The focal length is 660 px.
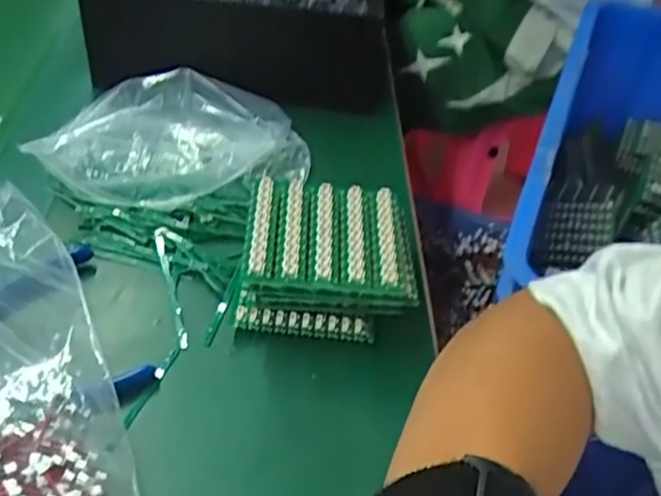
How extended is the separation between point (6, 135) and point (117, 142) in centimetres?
11.4

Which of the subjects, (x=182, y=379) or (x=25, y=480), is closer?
(x=25, y=480)

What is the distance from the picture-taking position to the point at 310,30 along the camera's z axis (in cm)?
61.7

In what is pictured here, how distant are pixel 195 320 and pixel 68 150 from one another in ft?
0.549

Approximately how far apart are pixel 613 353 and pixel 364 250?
5.53 inches

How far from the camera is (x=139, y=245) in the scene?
0.419 meters

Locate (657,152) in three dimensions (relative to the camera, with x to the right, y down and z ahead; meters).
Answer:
(0.454, -0.132, 0.917)

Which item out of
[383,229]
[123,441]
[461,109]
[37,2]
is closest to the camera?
[123,441]

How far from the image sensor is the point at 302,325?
375 mm

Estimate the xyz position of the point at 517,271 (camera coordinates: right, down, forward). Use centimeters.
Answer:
(14.8, 1.9, 52.3)

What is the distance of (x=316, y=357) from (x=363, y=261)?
2.37 inches

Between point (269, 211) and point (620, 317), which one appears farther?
point (269, 211)

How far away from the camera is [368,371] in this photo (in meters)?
0.370

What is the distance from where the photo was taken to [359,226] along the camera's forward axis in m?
0.382

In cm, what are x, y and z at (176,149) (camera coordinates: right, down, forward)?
(-10.7, -6.9, 46.1)

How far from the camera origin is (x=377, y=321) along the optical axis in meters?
0.377

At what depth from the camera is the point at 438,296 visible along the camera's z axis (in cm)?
93.2

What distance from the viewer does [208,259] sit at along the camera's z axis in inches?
16.34

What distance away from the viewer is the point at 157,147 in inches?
17.96

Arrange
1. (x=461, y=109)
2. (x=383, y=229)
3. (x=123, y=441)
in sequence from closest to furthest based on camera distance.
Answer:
(x=123, y=441), (x=383, y=229), (x=461, y=109)

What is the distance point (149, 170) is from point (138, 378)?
0.169 meters

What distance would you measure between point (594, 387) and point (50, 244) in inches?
11.15
